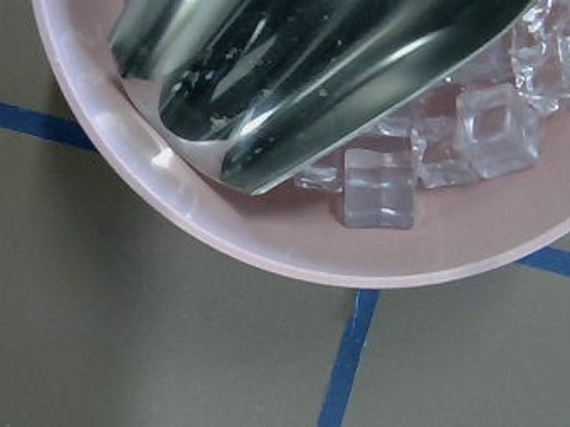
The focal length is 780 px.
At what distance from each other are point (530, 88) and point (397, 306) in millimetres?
106

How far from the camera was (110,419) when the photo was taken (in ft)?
1.078

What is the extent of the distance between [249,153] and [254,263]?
0.044 metres

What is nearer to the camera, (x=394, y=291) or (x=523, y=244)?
(x=523, y=244)

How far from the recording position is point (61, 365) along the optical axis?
0.325 m

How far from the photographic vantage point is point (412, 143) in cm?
27.9

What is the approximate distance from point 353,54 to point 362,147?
0.144ft

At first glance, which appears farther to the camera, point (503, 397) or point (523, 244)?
point (503, 397)

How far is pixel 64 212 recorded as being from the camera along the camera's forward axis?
1.044ft

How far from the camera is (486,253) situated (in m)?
0.238

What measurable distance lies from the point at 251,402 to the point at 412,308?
7.9 cm

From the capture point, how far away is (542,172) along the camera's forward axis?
0.875ft

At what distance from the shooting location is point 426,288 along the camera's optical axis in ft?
1.089

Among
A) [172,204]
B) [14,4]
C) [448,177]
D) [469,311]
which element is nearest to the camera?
[172,204]

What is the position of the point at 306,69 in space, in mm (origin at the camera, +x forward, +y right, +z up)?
(246, 7, 45)

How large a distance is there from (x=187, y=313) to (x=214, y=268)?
0.023 metres

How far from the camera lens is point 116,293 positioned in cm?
32.3

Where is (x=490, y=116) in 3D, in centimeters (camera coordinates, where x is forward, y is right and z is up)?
(27.3, 7.0, 3.3)

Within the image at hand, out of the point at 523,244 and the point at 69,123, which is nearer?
the point at 523,244

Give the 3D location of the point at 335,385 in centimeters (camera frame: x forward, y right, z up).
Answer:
(33.4, 2.1, -7.3)

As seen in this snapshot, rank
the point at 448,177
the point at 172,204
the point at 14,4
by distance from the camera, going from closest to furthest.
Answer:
1. the point at 172,204
2. the point at 448,177
3. the point at 14,4

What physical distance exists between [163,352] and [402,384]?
102mm

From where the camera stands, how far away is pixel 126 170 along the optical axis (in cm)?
22.4
